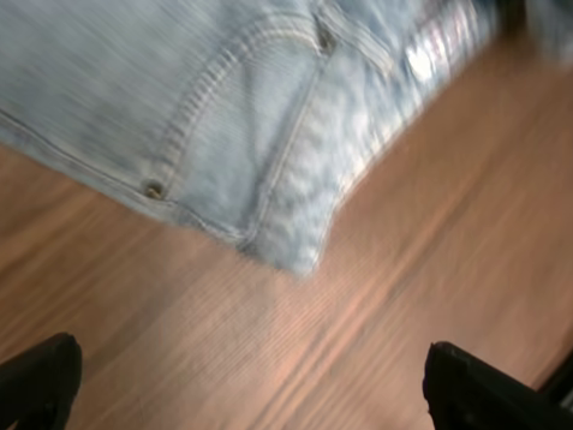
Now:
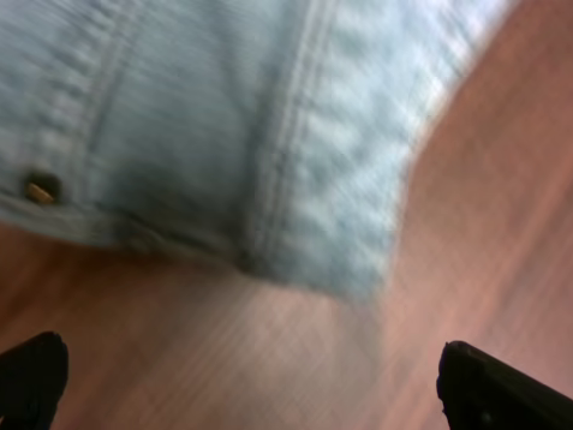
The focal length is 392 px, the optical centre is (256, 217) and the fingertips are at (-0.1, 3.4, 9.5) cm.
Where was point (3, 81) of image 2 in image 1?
[146, 136]
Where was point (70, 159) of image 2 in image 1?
[171, 178]
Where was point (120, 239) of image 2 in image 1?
[183, 223]
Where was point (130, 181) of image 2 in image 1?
[194, 193]
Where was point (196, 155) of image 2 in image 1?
[228, 184]
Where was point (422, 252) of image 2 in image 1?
[342, 257]
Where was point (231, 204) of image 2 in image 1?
[242, 212]
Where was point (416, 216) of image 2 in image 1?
[342, 237]
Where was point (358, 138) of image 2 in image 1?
[312, 188]
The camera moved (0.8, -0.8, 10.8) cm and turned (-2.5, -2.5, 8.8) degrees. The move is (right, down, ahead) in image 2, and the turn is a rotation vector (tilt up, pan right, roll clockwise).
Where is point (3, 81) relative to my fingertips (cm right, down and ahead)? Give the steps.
In image 1: (146, 136)
Lens distortion: small
With the camera's turn undone = (146, 136) rotated by (2.5, 2.5, -8.8) degrees = (151, 136)
Shift in x = 151 − 3 = 148 px
Pixels from centre = 151 − 256 = -105 px
Depth = (focal length × move right − pixels from centre × move ahead) / shift = (392 × 0.8 − (-105) × 10.8) / 148 = (313.6 − (-1134)) / 148 = 1447.6 / 148 = 9.8 cm
Right of the camera = (x − centre x) × depth / focal length = (3 − 256) × 9.8 / 392 = -6.3 cm
Down from the camera = (y − centre y) × depth / focal length = (81 − 217) × 9.8 / 392 = -3.4 cm
From the fingertips = (right, down, depth) − fingertips = (-6.3, -3.4, 9.8) − (-0.1, 3.4, 9.5) = (-6.2, -6.8, 0.3) cm
Between the fingers? no
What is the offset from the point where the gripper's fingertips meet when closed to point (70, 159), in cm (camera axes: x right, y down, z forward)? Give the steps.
In image 1: (171, 178)
Lens distortion: small
With the camera's turn undone = (171, 178) rotated by (2.5, 2.5, -8.8) degrees = (182, 173)
Shift in x = 182 − 70 = 112 px
Pixels from centre = 182 − 256 = -74 px
Depth = (focal length × move right − pixels from centre × move ahead) / shift = (392 × 0.8 − (-74) × 10.8) / 112 = (313.6 − (-799.2)) / 112 = 1112.8 / 112 = 9.9 cm
Right of the camera = (x − centre x) × depth / focal length = (70 − 256) × 9.9 / 392 = -4.7 cm
Down from the camera = (y − centre y) × depth / focal length = (159 − 217) × 9.9 / 392 = -1.5 cm
From the fingertips = (right, down, depth) − fingertips = (-4.7, -1.5, 9.9) − (-0.1, 3.4, 9.5) = (-4.6, -4.9, 0.4) cm
Between the fingers? no
